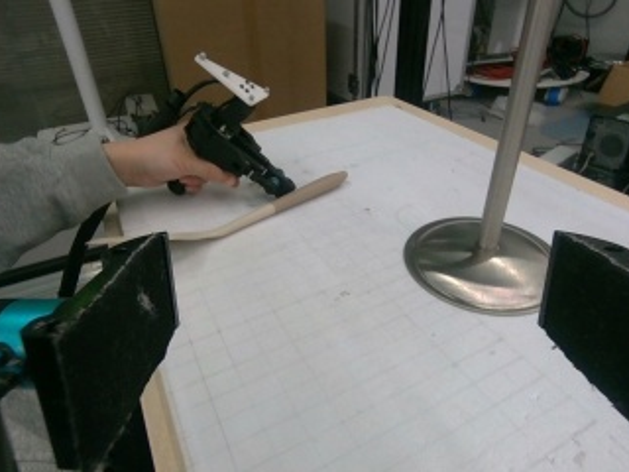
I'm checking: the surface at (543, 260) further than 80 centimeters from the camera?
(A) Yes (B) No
B
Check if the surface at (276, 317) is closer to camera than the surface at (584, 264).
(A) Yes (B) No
B
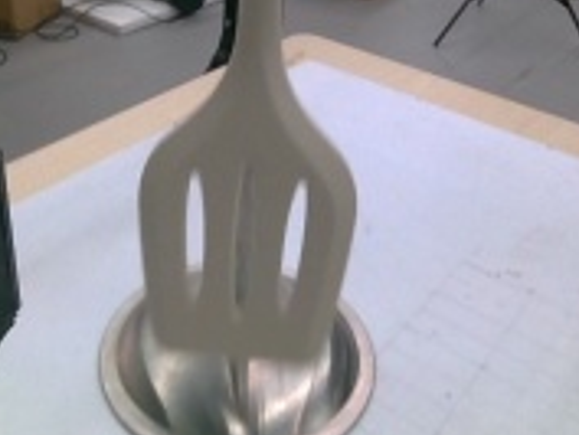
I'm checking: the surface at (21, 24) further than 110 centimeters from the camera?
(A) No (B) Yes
B
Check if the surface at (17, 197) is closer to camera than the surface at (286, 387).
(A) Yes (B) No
B
